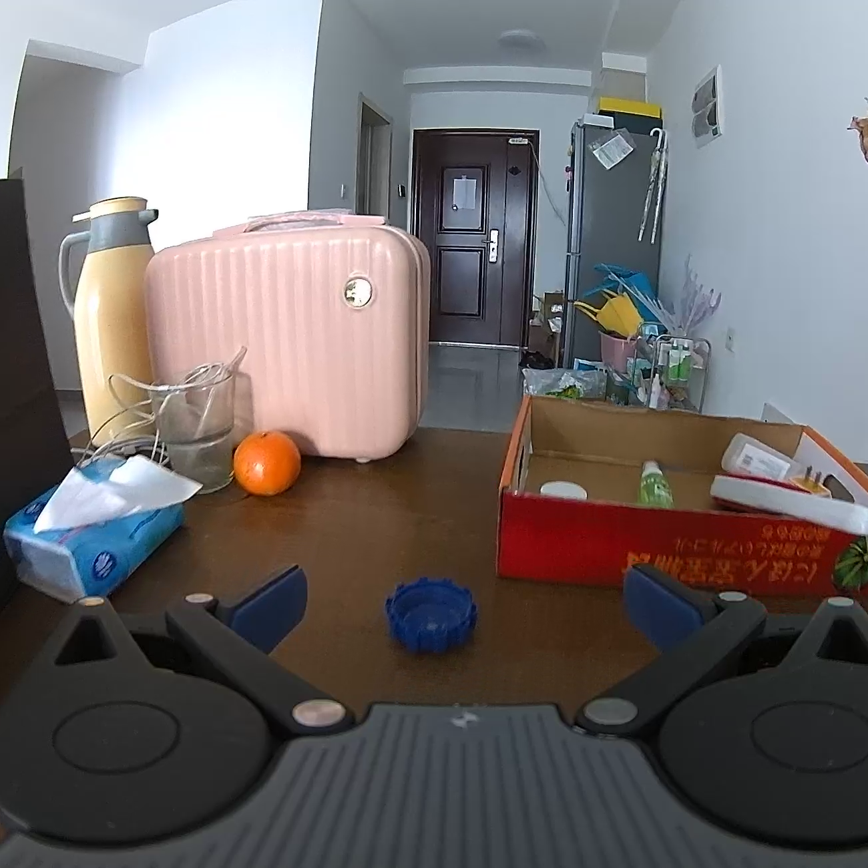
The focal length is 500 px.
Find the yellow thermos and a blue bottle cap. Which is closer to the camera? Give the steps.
Yellow thermos: at (113, 301), depth ≈ 45.1 cm
Blue bottle cap: at (431, 613), depth ≈ 28.5 cm
Compare the depths: 28.5 < 45.1
Answer: blue bottle cap
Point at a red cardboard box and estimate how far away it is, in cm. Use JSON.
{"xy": [670, 545], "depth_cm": 30.0}
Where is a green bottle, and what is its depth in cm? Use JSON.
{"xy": [655, 486], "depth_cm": 40.1}
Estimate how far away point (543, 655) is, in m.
0.269
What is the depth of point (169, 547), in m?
0.342
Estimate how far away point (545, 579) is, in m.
0.331
